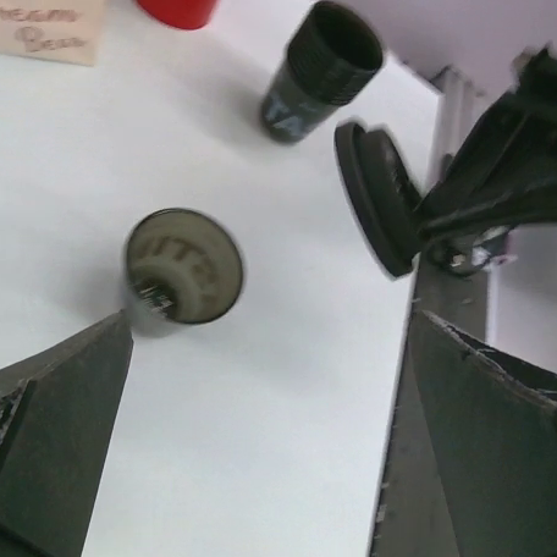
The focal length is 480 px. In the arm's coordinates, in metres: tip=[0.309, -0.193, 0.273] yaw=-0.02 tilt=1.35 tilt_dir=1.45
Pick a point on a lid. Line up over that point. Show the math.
Lid: at (385, 197)
Where the gripper would land: (129, 424)
Gap right in the image ~ 0.069 m
Gap up in the image ~ 0.077 m
Image right, in the arm's axes = (cos(yaw), sin(yaw)) = (cos(-0.02), sin(-0.02)) = (1.000, -0.020)
Image up, in the arm's axes = (-sin(yaw), cos(yaw)) = (0.020, 1.000)
Move = gap right * image right + gap up * image up = 0.069 * (1.000, -0.020) + 0.077 * (0.020, 1.000) = (0.071, 0.076) m
New position = tip + move = (0.309, -0.193) + (0.071, 0.076) = (0.380, -0.117) m
Distance to move = sqrt(0.071**2 + 0.076**2) = 0.104 m
Lined up before moving (within 0.02 m)? 0.104 >= 0.02, so no
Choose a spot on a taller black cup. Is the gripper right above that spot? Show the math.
Taller black cup: at (334, 59)
Where the gripper would land: (129, 424)
Gap right in the image ~ 0.124 m
Gap up in the image ~ 0.313 m
Image right, in the arm's axes = (cos(yaw), sin(yaw)) = (cos(-0.02), sin(-0.02)) = (1.000, -0.020)
Image up, in the arm's axes = (-sin(yaw), cos(yaw)) = (0.020, 1.000)
Move = gap right * image right + gap up * image up = 0.124 * (1.000, -0.020) + 0.313 * (0.020, 1.000) = (0.130, 0.311) m
New position = tip + move = (0.309, -0.193) + (0.130, 0.311) = (0.439, 0.118) m
Distance to move = sqrt(0.130**2 + 0.311**2) = 0.337 m
Lined up (within 0.02 m)? 0.337 >= 0.02, so no
